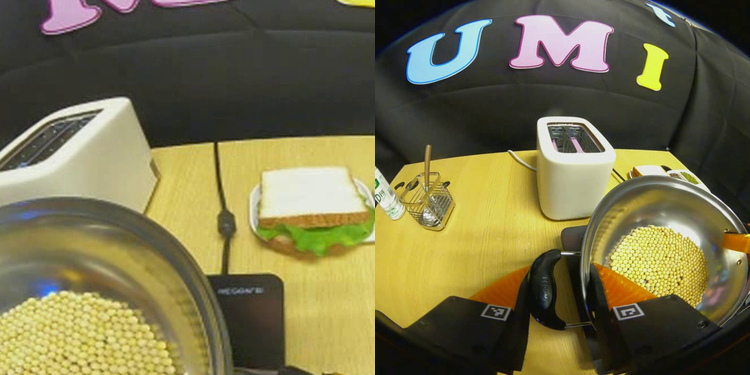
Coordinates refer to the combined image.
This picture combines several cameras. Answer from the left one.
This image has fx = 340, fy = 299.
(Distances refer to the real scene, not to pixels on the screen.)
| range pixel column 192, row 85 to pixel column 254, row 257 | 445 mm |
| range pixel column 277, row 149 to pixel column 280, row 15 | 294 mm |
| range pixel column 100, row 128 to pixel column 238, row 198 | 174 mm |
| nearest to cam (pixel column 280, row 15|pixel column 238, row 198) | pixel column 238, row 198 |
